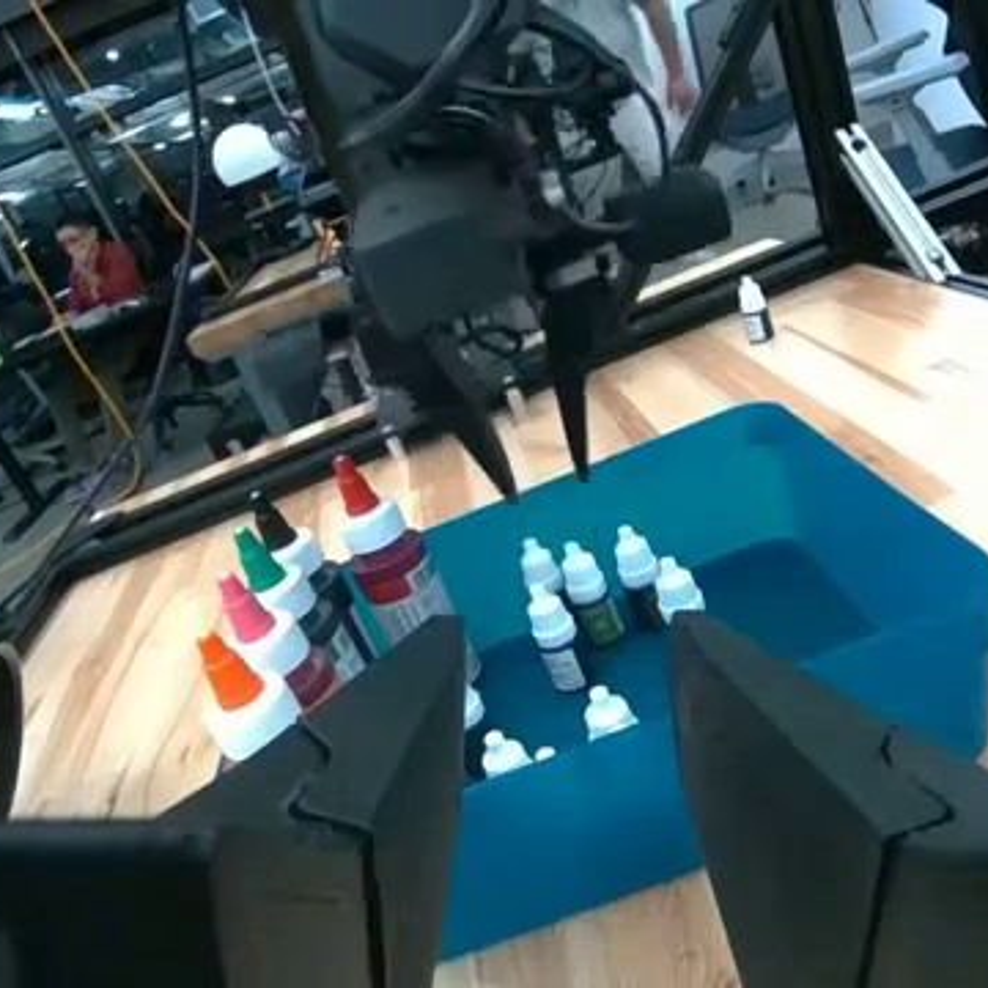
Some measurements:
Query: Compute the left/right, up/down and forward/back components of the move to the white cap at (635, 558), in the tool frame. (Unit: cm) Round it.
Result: right 5 cm, then down 10 cm, then forward 27 cm
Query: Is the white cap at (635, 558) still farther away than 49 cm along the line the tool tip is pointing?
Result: no
